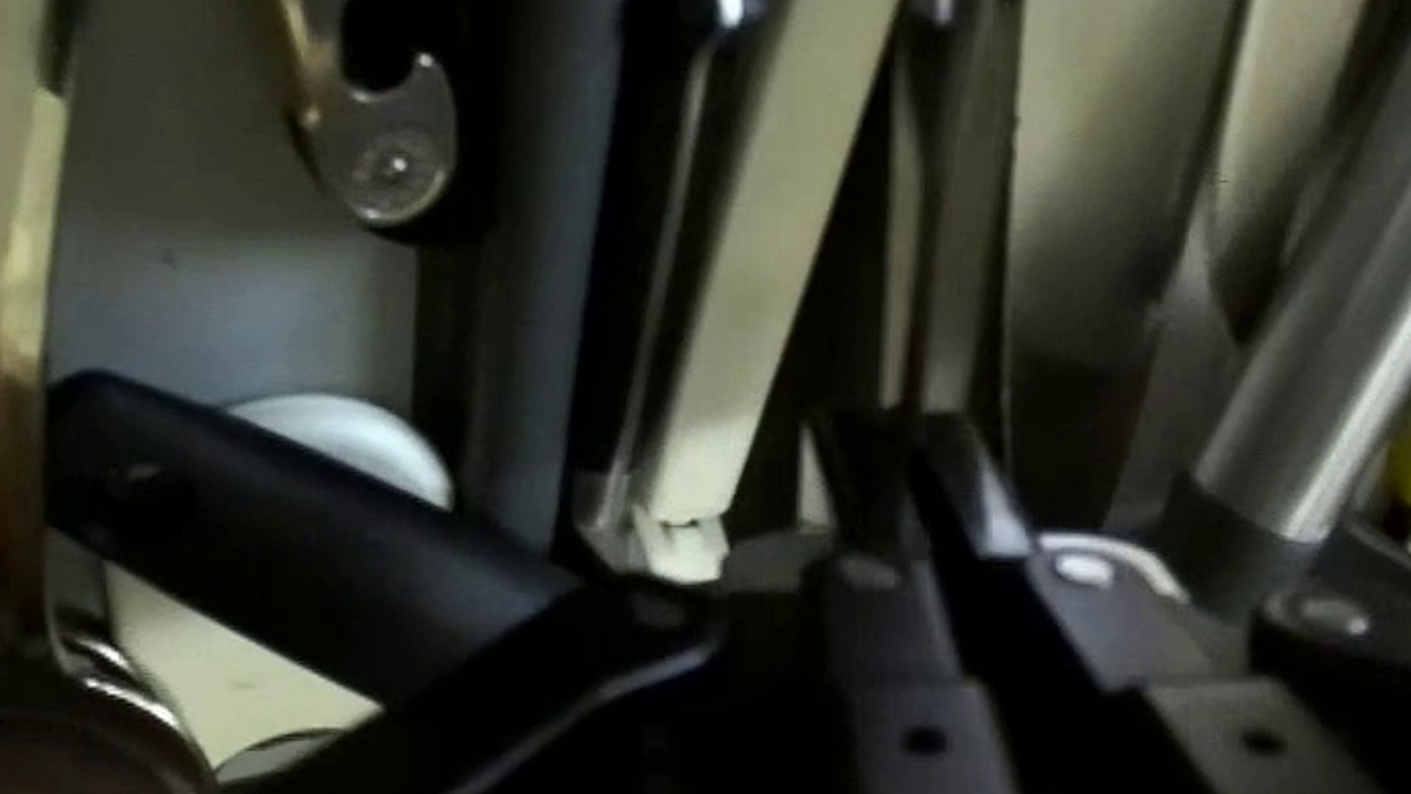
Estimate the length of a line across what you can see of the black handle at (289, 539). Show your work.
Physical size ~ 2.5 cm
Endpoints: (247, 637), (325, 458)
Apparent size = sqrt((325 - 247)**2 + (637 - 458)**2) = 195 px
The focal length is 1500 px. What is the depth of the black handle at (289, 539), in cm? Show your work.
Distance = focal length * physical size / apparent size = 1500 * 2.5 / 195 = 19.2 cm
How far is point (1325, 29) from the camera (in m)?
0.18
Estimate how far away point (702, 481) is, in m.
0.22
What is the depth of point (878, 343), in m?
0.21
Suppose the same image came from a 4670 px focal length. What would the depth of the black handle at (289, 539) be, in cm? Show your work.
Distance = focal length * physical size / apparent size = 4670 * 2.5 / 195 = 59.9 cm
